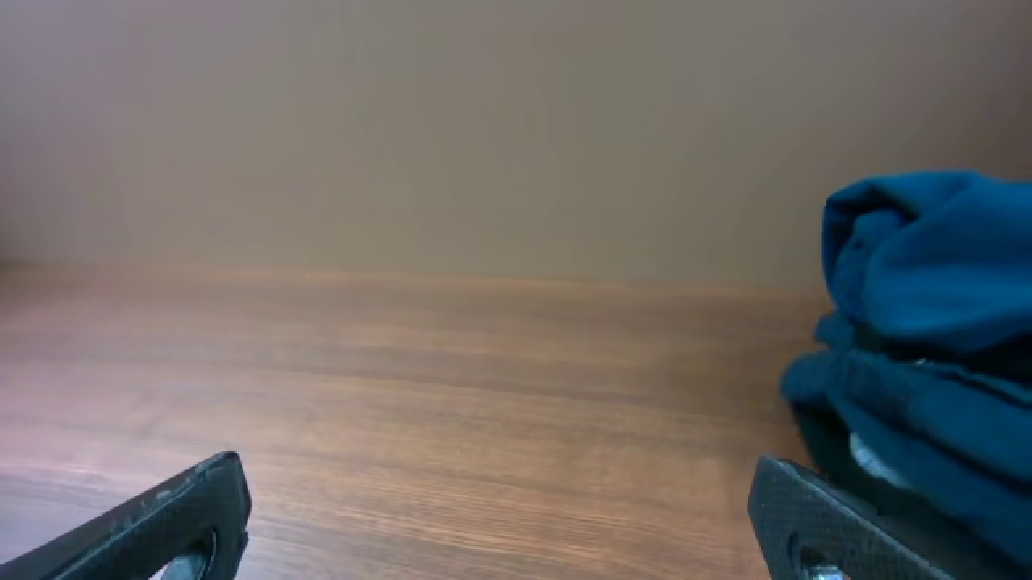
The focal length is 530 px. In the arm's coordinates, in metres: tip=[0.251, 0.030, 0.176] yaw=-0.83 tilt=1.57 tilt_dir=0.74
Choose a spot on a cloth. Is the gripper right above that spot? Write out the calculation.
Cloth: pixel (926, 231)
Spot straight below the gripper: below the image
Error right in the image ≈ 0.218 m
Error up in the image ≈ 0.192 m
Image right, in the arm's axes = (cos(yaw), sin(yaw)) = (cos(-0.83), sin(-0.83)) = (0.675, -0.738)
Image up, in the arm's axes = (-sin(yaw), cos(yaw)) = (0.738, 0.675)
Move = error right × image right + error up × image up = 0.218 × (0.675, -0.738) + 0.192 × (0.738, 0.675) = (0.289, -0.031) m
Target = tip + move = (0.251, 0.030) + (0.289, -0.031) = (0.540, -0.001) m
Length of the move = √(0.289² + (-0.031)²) = 0.291 m
Lined up (within 0.02 m)? 0.291 ≥ 0.02, so no
